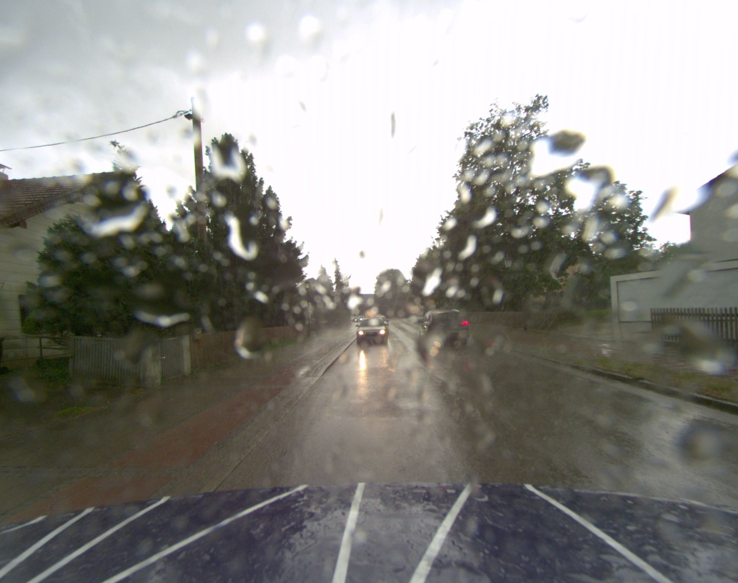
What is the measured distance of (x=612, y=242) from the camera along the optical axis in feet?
66.8

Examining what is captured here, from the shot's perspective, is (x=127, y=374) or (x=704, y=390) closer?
(x=704, y=390)

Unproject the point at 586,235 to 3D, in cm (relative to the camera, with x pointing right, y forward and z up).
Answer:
(1426, 2222, 361)

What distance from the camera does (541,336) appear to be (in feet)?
56.6

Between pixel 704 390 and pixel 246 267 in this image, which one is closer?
pixel 704 390

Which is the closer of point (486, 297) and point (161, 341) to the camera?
point (161, 341)

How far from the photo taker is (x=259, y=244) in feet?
47.6

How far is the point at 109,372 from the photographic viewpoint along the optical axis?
313 inches

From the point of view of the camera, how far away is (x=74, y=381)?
6983 millimetres

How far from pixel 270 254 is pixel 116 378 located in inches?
399

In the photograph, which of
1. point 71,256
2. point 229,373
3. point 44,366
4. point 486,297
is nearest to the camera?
point 71,256

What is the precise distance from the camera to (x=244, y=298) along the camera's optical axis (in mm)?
14035

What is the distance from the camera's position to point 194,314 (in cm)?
875

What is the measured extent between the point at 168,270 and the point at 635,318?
2128cm

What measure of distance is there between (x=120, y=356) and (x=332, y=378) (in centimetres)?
486

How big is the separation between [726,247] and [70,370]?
29.4 m

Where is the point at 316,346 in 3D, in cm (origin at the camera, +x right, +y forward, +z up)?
(-283, 1687, -294)

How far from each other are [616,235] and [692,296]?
925 centimetres

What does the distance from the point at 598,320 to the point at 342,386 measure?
1848cm

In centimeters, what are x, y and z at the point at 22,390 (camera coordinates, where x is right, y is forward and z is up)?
(-777, 692, -222)

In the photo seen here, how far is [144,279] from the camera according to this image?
7.50m

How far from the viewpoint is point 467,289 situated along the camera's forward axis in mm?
28249

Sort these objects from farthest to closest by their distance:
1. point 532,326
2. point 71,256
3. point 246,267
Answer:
point 532,326
point 246,267
point 71,256
